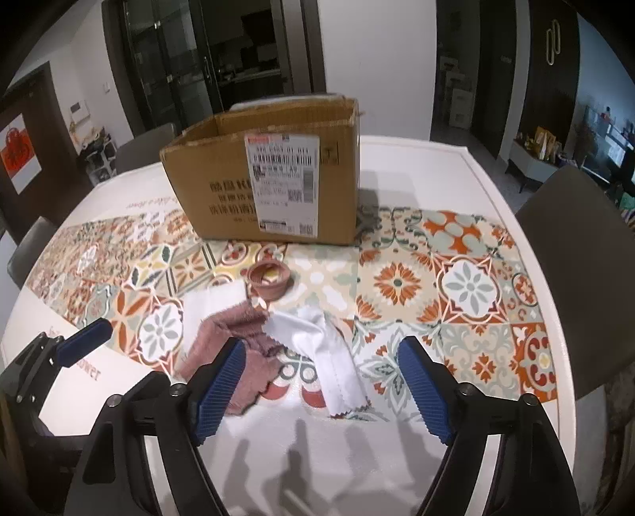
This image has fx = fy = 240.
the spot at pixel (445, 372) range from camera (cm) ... 8
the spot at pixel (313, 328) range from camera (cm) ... 22
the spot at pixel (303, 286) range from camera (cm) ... 27
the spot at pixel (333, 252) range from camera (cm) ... 30
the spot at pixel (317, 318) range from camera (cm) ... 23
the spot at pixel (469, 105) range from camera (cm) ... 219
